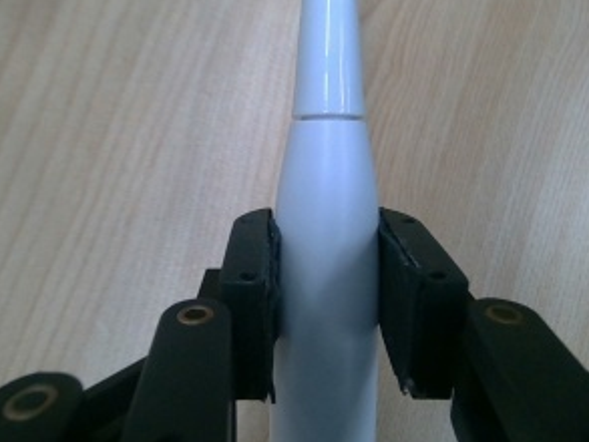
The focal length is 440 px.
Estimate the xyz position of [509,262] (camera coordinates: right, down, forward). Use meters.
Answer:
(0.073, 0.014, 0.151)

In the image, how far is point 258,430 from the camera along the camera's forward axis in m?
0.131

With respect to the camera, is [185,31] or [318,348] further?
[185,31]

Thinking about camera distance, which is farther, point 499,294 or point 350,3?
point 499,294

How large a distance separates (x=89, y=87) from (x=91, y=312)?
7.9 centimetres

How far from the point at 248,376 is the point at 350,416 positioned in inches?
1.23

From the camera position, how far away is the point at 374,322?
98 mm

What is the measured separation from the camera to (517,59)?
0.521ft

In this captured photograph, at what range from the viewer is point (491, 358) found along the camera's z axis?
0.206 feet

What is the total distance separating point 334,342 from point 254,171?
75mm

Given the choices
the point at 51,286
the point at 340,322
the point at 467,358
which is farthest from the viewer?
the point at 51,286

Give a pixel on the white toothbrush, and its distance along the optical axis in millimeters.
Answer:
(326, 282), 93 millimeters

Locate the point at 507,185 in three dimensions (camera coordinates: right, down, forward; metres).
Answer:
(0.074, -0.012, 0.153)

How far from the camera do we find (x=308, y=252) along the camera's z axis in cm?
9.3

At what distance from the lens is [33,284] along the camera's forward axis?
0.473 feet

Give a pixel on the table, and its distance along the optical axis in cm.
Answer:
[53,131], 15.0 cm

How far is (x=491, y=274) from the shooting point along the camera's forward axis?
15.0 centimetres

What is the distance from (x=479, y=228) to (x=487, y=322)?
89 mm

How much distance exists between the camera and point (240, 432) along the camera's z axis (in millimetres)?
129
